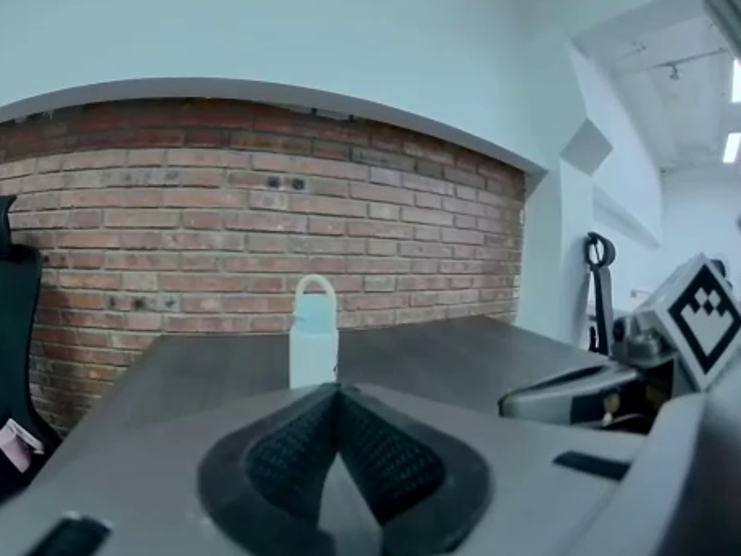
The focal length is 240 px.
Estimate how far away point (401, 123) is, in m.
0.698
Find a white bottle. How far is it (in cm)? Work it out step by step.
Location: (313, 327)
Edges: (291, 331), (336, 331)
Size in the image = 336 - 291 = 45 px
Actual size: about 7.6 cm
Depth = focal length * actual size / size in the image = 240 * 7.6 / 45 = 40.5 cm
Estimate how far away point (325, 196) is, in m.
0.717
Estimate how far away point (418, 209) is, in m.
0.820
